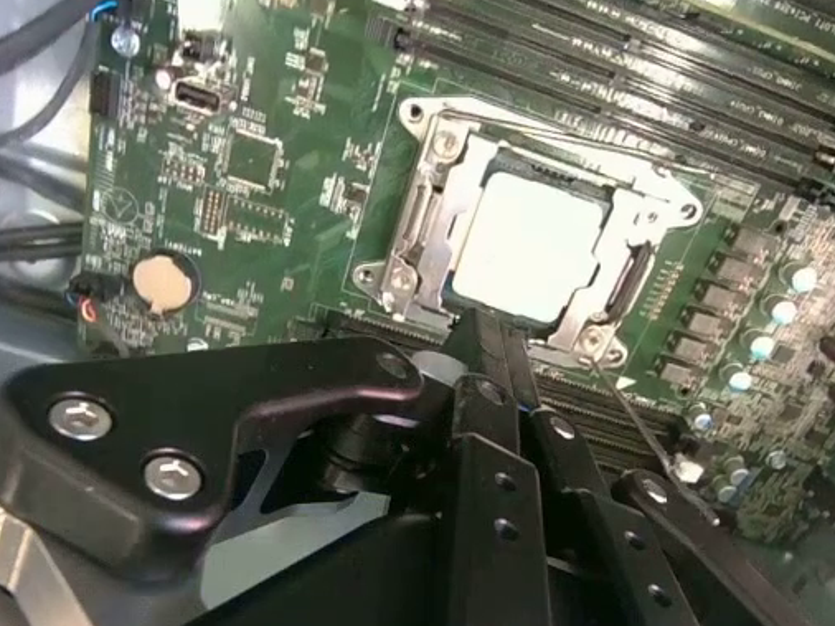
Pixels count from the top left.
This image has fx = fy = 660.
From the viewpoint of this photo, the cpu at (x=528, y=248) is 21.5cm away.
The width across the cpu at (x=528, y=248) works out to 4.4cm.
